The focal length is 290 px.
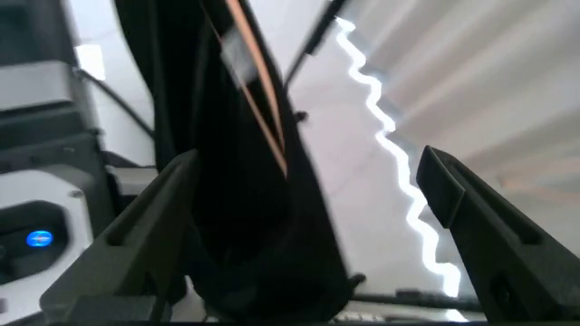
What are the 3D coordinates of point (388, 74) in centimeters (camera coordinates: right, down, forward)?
(53.0, -45.1, 151.2)

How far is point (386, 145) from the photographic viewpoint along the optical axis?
4.766 ft

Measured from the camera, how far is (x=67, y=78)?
320 millimetres

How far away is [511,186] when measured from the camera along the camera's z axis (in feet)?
3.21

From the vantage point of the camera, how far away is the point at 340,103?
1447 millimetres

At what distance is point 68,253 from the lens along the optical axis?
273 mm

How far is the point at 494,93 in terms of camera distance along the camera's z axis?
1023 millimetres

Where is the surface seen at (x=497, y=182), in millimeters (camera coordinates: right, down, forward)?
(756, 75, 1028)

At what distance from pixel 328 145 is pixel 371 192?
287 millimetres

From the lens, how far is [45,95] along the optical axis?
1.002 ft

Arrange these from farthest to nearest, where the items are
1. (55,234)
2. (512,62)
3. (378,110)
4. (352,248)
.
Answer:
(378,110) → (352,248) → (512,62) → (55,234)

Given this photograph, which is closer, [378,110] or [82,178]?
[82,178]

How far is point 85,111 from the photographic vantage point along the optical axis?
333 millimetres

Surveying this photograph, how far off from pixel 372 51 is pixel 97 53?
129.2cm

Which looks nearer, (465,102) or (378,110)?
(465,102)

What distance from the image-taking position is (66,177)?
0.982 ft

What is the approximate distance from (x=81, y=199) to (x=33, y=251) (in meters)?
0.06

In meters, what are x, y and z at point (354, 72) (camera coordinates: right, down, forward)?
(0.365, -0.472, 1.555)

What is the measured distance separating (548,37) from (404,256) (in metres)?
0.92

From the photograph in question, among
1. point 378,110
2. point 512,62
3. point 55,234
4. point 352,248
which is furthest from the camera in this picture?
point 378,110

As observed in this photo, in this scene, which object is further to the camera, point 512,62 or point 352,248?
point 352,248

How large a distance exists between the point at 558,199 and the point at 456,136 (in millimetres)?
409

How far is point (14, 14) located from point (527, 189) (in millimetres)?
1276
